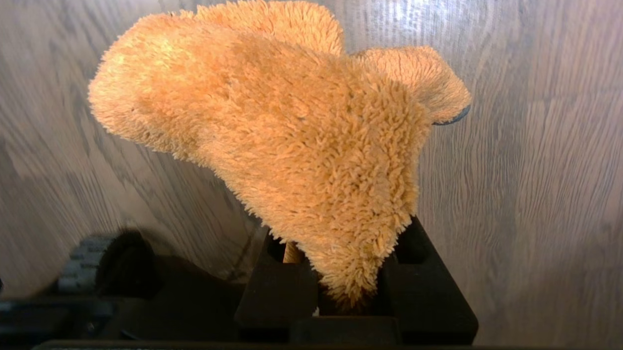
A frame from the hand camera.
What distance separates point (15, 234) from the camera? 49.0 cm
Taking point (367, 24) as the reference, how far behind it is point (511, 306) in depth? 20.4 cm
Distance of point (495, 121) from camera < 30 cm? No
